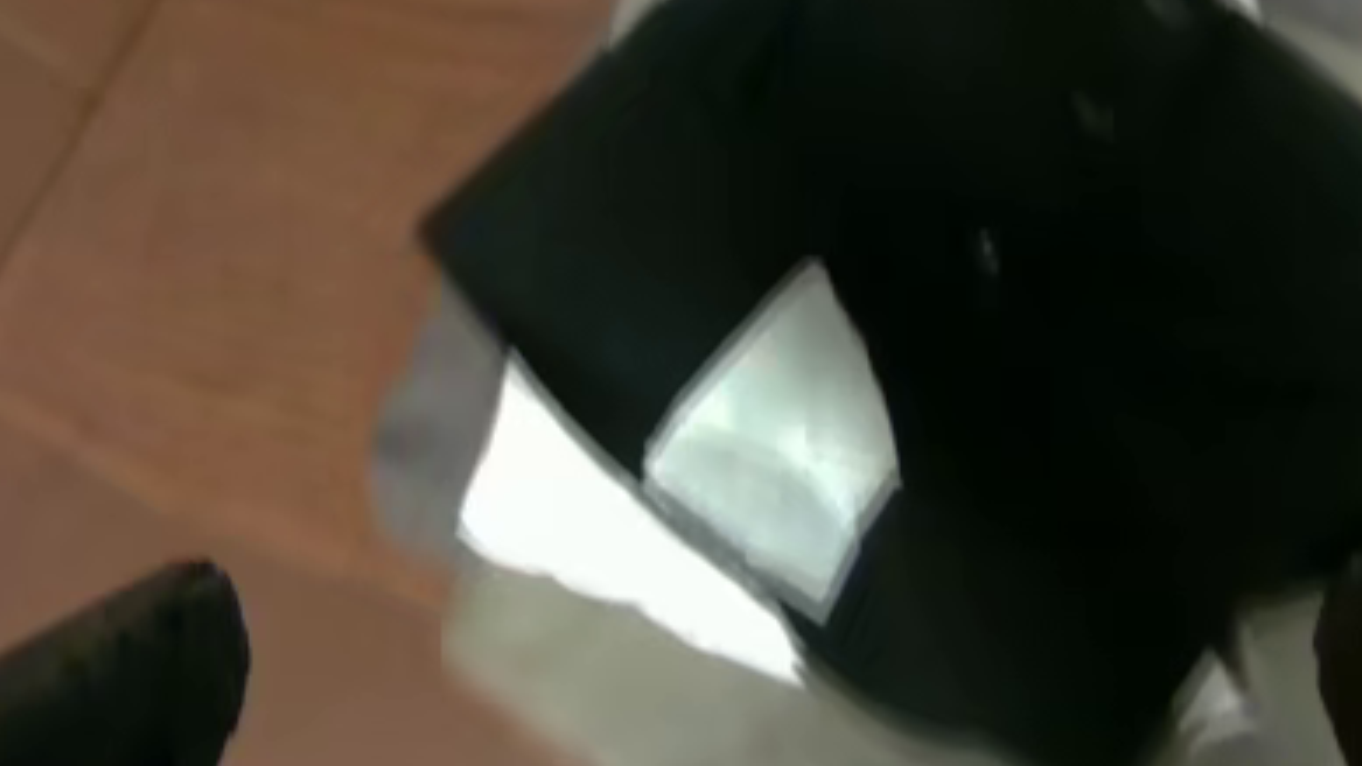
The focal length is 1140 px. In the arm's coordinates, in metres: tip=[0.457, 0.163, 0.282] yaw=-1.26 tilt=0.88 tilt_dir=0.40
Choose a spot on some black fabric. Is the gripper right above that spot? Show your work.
Black fabric: pixel (1122, 229)
Spot straight below the gripper: (857, 677)
Offset right in the image: about 0.063 m
Offset up in the image: about 0.093 m
Image right, in the arm's axes = (cos(yaw), sin(yaw)) = (cos(-1.26), sin(-1.26)) = (0.306, -0.952)
Image up, in the arm's axes = (-sin(yaw), cos(yaw)) = (0.952, 0.306)
Move = offset right * image right + offset up * image up = 0.063 * (0.306, -0.952) + 0.093 * (0.952, 0.306) = (0.108, -0.032) m
Goal = tip + move = (0.457, 0.163) + (0.108, -0.032) = (0.565, 0.131) m
Distance to move = sqrt(0.108^2 + (-0.032)^2) = 0.113 m
Lined up (within 0.02 m)? 0.113 >= 0.02, so no
